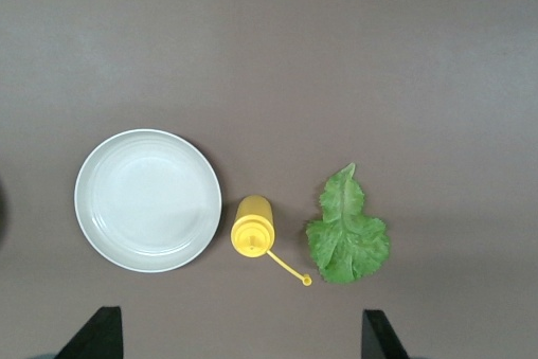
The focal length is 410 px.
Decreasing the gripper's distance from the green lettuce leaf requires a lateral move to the right.
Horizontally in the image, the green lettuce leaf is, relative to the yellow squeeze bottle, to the right.
